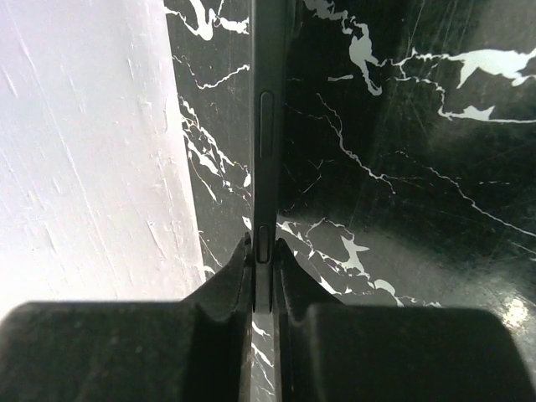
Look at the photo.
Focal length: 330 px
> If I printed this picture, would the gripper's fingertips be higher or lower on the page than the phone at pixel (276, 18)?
Lower.
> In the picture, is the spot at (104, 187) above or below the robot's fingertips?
Above.
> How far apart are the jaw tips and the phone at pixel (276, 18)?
About 96 millimetres.
